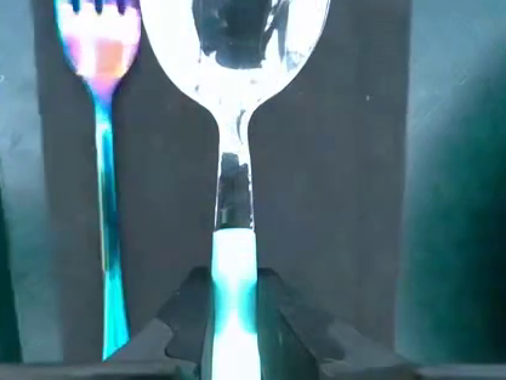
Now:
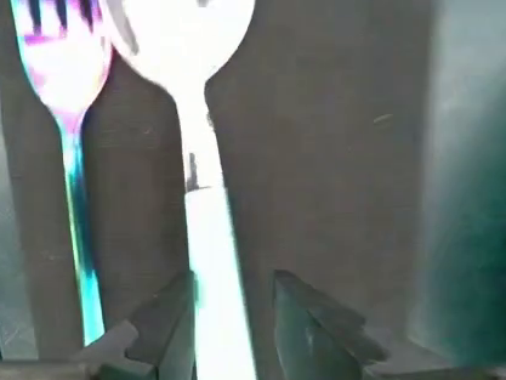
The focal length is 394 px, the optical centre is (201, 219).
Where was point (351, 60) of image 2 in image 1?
[342, 51]
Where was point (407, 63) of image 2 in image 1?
[387, 56]
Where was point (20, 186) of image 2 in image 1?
[53, 150]
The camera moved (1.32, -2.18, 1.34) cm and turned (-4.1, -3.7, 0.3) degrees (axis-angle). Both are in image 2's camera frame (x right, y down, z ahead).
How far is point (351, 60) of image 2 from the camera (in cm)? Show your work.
Same point in image 1: (342, 51)
Lens distortion: small
With the camera's turn undone = (342, 51) rotated by (4.1, 3.7, -0.3) degrees = (376, 11)
Disparity in y = 11 − 60 = -49 px
Pixels from centre = 11 − 219 = -208 px
Depth = (focal length × move down − pixels from centre × move ahead) ÷ disparity = (394 × (-2.18) − (-208) × 1.34) ÷ (-49) = (-858.92 − (-278.72)) ÷ (-49) = -580.2 ÷ (-49) = 11.8 cm
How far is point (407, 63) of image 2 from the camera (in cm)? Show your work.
Same point in image 1: (387, 56)
Lens distortion: small
With the camera's turn undone = (387, 56) rotated by (4.1, 3.7, -0.3) degrees = (425, 14)
Disparity in y = 14 − 63 = -49 px
Pixels from centre = 14 − 219 = -205 px
Depth = (focal length × move down − pixels from centre × move ahead) ÷ disparity = (394 × (-2.18) − (-205) × 1.34) ÷ (-49) = (-858.92 − (-274.7)) ÷ (-49) = -584.22 ÷ (-49) = 11.9 cm
